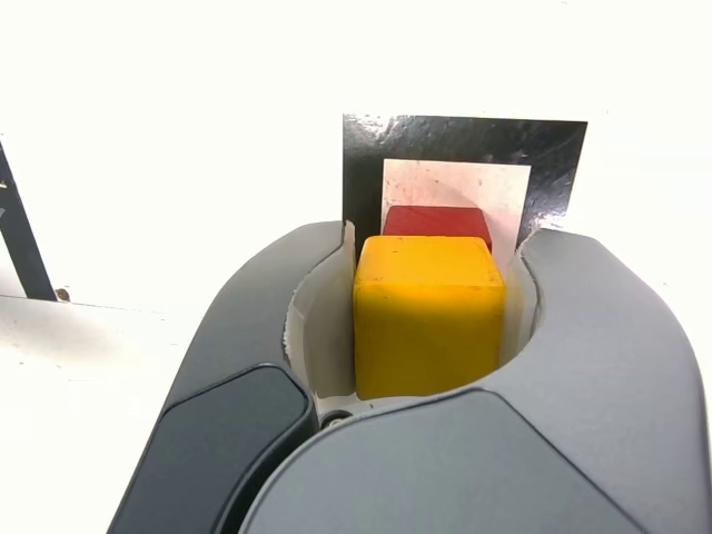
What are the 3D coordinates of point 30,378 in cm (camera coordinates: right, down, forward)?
(-21.4, 7.4, 28.6)

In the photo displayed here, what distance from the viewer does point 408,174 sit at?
18.9 centimetres

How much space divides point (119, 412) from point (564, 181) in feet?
0.97

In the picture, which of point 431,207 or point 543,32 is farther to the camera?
point 431,207

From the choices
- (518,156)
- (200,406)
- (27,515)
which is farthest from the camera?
(27,515)

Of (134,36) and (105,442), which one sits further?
(105,442)

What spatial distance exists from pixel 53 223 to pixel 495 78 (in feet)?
0.75

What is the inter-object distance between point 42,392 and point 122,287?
120mm

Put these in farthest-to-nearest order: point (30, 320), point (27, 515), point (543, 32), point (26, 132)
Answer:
point (27, 515) > point (30, 320) > point (26, 132) > point (543, 32)

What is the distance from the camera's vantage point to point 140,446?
0.30 metres

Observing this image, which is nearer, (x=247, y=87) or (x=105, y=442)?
(x=247, y=87)

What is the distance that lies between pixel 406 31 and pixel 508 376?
0.15m

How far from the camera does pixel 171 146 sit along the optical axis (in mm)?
200

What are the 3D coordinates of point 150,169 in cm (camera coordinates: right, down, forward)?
(-9.7, -4.7, 20.7)

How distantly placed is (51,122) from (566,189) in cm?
23.7

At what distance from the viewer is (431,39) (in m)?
0.17

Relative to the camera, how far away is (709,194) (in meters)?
0.17

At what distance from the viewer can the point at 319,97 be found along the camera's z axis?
181 mm

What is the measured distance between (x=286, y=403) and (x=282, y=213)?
0.486ft

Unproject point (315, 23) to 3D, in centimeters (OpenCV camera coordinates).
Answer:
(-1.5, -9.6, 16.9)

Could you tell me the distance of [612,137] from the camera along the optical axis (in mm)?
170

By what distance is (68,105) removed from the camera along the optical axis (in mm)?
199

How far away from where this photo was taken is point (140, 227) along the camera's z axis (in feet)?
0.73
